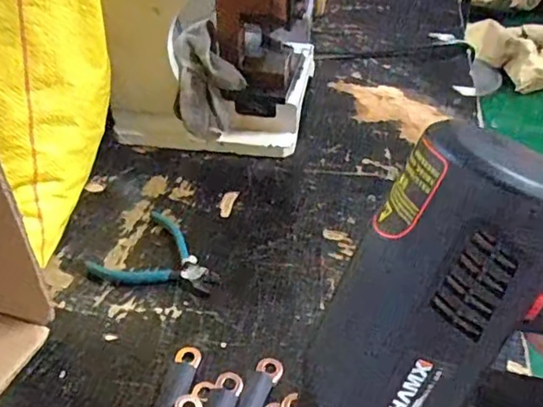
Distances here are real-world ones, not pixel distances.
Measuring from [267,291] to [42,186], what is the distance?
219 mm

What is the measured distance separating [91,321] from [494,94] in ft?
7.34

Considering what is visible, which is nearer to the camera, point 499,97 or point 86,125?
point 86,125

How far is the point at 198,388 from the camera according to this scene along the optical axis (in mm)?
418

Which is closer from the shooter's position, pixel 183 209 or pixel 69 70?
pixel 69 70

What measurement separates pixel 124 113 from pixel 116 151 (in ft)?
0.15

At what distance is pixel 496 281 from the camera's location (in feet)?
0.65

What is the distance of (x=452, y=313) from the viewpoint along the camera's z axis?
0.662ft

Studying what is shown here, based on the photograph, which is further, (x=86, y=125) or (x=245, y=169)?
(x=245, y=169)

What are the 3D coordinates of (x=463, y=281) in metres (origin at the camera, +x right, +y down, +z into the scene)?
(0.068, 0.028, 0.198)

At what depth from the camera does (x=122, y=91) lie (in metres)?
0.66

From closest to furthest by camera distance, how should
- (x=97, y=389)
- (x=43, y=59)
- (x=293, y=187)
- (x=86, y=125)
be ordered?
(x=97, y=389) → (x=43, y=59) → (x=86, y=125) → (x=293, y=187)

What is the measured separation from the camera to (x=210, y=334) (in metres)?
0.46

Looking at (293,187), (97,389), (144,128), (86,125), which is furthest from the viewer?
(144,128)

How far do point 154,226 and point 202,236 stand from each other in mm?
53

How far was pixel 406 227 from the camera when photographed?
0.20 metres

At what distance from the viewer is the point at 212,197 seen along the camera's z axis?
596 millimetres

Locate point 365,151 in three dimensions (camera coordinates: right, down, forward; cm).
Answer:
(11.0, -6.0, 65.3)

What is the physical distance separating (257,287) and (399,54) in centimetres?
50.5

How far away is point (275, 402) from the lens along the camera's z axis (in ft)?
1.33

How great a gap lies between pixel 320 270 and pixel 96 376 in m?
0.20

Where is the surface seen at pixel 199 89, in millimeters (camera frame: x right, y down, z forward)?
(-80, -127, 634)

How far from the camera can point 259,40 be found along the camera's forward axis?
65.6 centimetres
